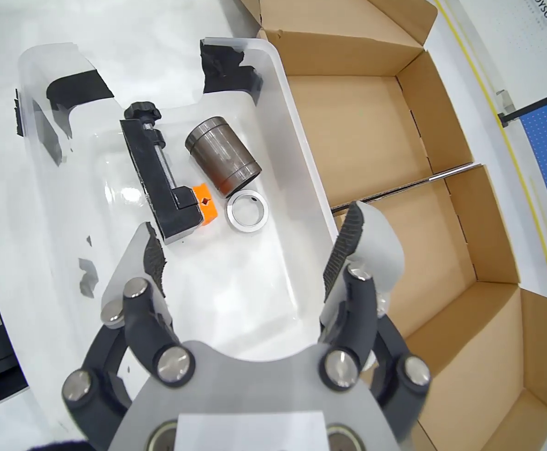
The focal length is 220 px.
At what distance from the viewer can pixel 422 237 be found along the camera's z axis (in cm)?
36.1

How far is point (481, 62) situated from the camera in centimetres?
167.8

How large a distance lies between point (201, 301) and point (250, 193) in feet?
0.431

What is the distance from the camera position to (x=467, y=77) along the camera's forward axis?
5.094ft

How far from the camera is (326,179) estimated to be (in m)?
0.307

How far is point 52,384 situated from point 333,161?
1.283 feet

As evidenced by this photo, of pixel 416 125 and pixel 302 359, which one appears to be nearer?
pixel 302 359

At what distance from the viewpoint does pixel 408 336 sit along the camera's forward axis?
0.325m

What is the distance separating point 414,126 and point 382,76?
10.9 centimetres

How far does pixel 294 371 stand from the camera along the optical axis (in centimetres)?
5.8

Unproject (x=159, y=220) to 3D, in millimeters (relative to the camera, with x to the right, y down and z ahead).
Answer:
(-93, -3, 173)

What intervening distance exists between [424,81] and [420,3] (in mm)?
124

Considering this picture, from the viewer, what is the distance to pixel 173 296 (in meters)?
0.223

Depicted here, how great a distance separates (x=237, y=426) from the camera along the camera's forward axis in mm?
47

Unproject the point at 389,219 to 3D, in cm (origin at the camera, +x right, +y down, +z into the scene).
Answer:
(17.4, -0.9, 33.8)

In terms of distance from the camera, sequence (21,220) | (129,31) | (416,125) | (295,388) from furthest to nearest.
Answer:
(416,125) → (129,31) → (21,220) → (295,388)

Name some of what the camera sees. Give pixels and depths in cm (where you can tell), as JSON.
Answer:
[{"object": "bin", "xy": [295, 117], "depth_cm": 19.9}, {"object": "orange block", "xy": [204, 201]}]

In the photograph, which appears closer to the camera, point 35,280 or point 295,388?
point 295,388
